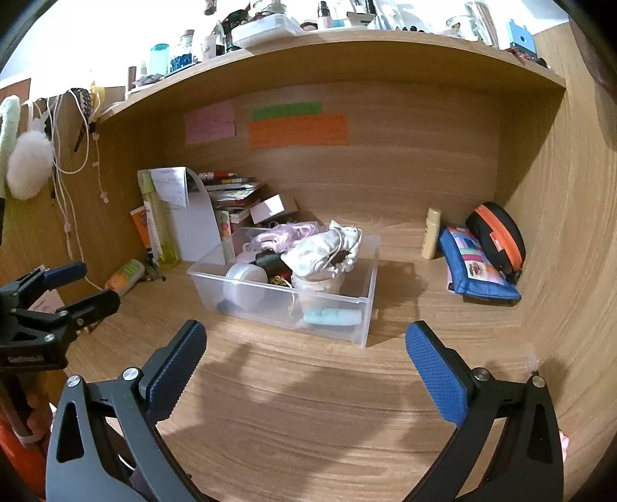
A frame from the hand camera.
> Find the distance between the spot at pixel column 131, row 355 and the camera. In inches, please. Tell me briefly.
The depth of the spot at pixel column 131, row 355 is 10.1 in.
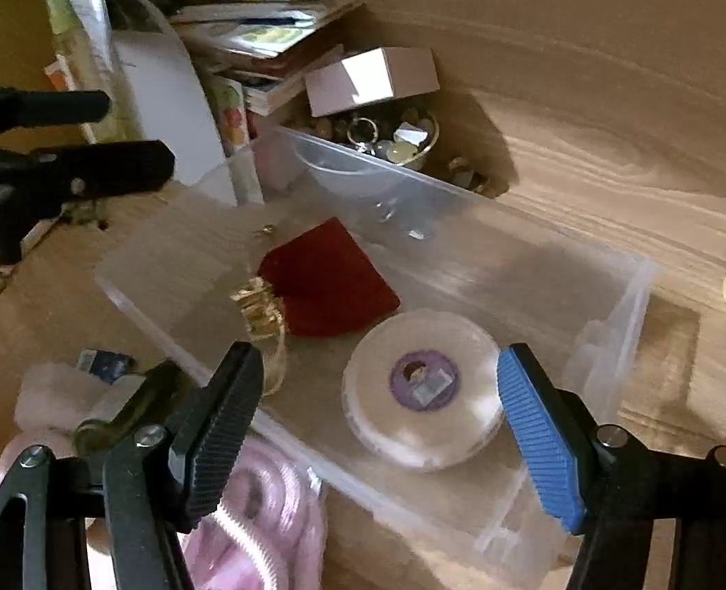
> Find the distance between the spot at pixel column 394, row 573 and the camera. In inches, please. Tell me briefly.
The depth of the spot at pixel column 394, row 573 is 7.1 in.
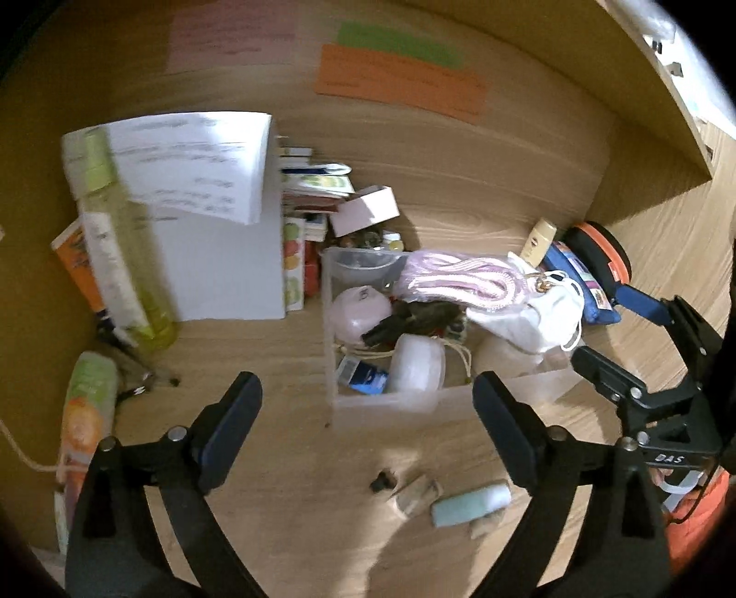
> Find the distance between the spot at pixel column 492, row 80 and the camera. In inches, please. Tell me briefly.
The depth of the spot at pixel column 492, row 80 is 10.0 in.
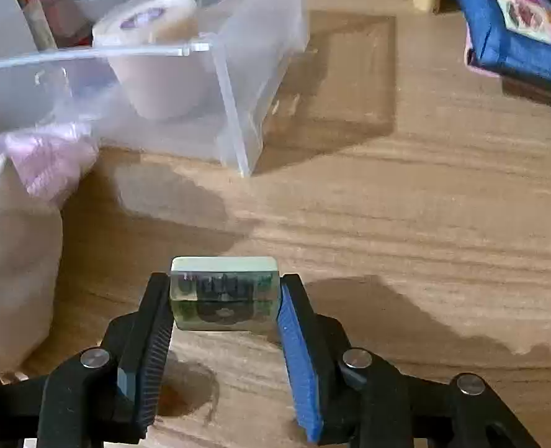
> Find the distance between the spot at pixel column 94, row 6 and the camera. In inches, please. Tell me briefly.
The depth of the spot at pixel column 94, row 6 is 11.9 in.
